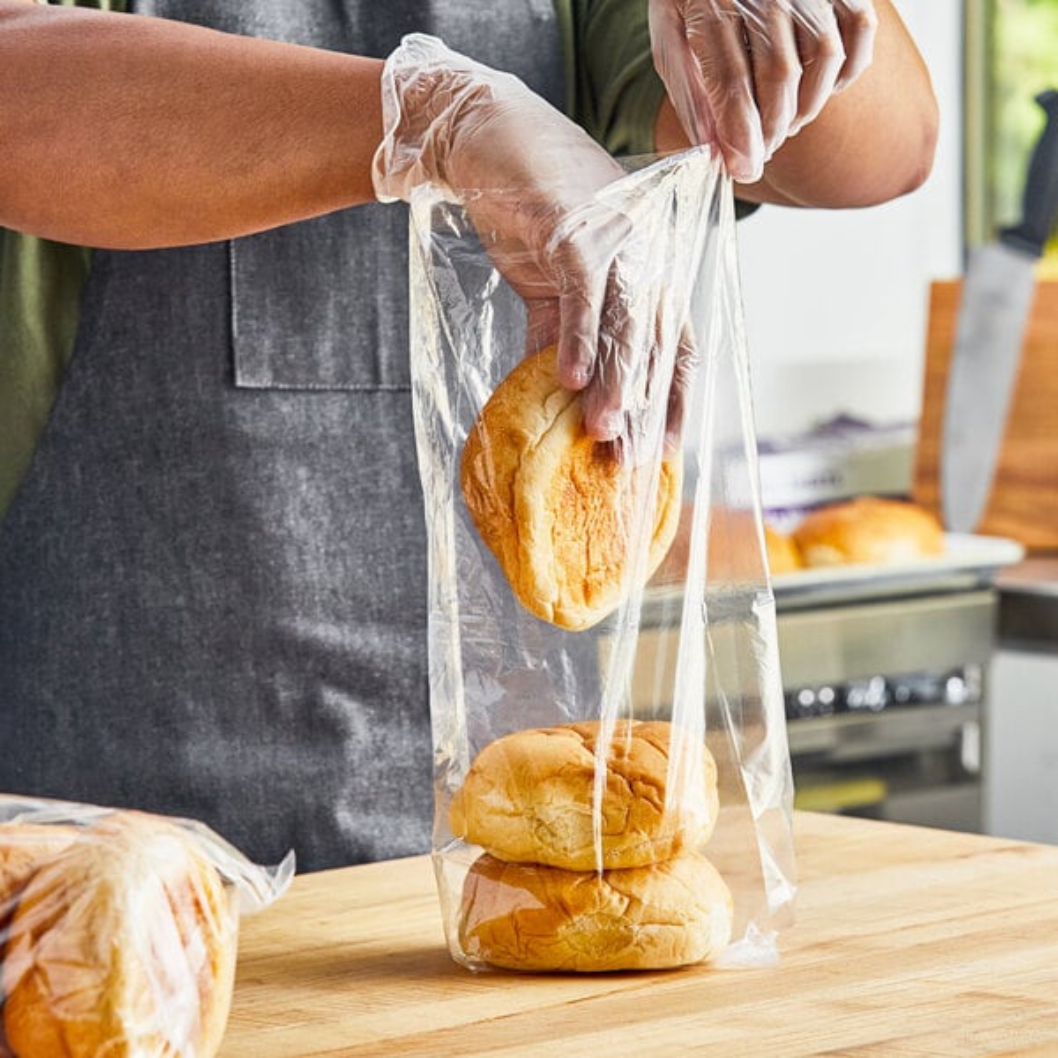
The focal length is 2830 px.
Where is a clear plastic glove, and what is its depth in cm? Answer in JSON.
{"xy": [528, 216], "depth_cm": 116.0}
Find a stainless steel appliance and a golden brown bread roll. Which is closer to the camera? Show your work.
Stainless steel appliance: pixel (875, 679), depth: about 235.6 cm
Golden brown bread roll: pixel (563, 498), depth: about 115.8 cm
Comparison: 115.8 < 235.6
Answer: golden brown bread roll
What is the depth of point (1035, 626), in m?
2.476
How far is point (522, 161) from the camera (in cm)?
116.3
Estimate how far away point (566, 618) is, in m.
1.172
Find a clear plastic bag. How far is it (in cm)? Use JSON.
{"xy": [602, 614], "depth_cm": 117.8}
